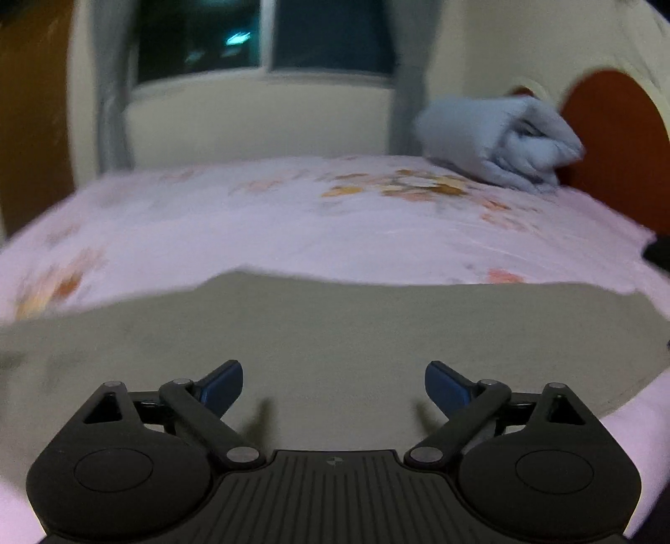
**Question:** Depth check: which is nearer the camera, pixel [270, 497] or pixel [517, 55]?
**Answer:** Pixel [270, 497] is closer.

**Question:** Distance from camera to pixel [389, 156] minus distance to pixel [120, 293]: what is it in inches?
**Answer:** I'd say 32.2 inches.

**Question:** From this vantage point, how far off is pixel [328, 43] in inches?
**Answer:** It's roughly 54.3 inches from the lens.

